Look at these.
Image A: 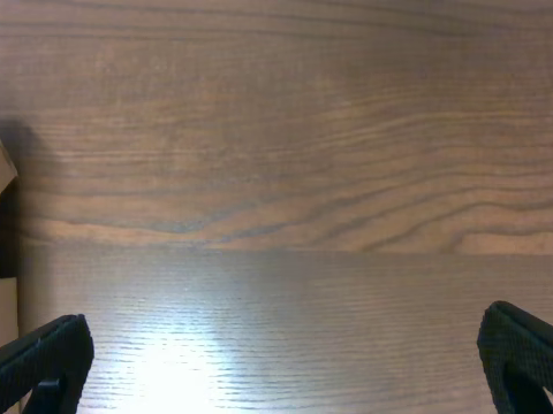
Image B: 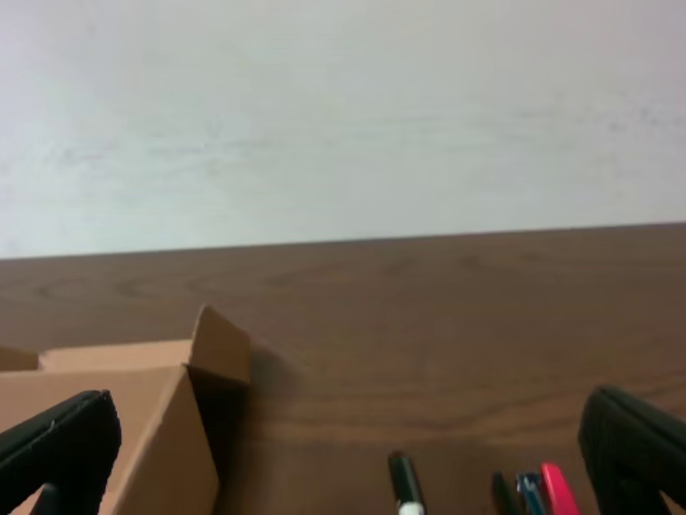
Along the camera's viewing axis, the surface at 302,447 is 33.1cm out.
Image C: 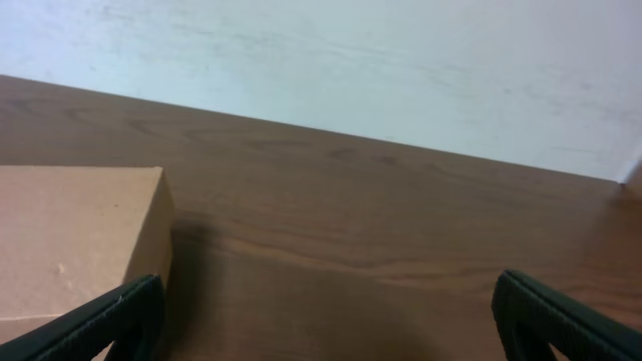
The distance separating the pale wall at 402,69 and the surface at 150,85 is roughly 45.7cm.
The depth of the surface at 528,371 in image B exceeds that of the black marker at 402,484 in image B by 9.6cm.
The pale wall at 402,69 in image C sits 55.7cm from the camera.
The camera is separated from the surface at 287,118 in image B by 57.2cm.
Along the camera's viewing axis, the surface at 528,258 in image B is 55.6cm out.
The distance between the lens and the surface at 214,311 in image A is 33.5cm.
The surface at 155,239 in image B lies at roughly 65.6cm from the camera.
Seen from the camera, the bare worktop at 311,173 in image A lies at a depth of 33.4cm.
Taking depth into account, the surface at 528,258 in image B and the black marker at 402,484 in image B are 35.7cm apart.
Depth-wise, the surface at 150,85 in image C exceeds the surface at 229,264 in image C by 28.4cm.
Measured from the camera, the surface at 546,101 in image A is 32.4cm away.
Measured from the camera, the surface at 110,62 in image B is 55.6cm away.
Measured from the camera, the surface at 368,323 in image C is 28.3cm away.
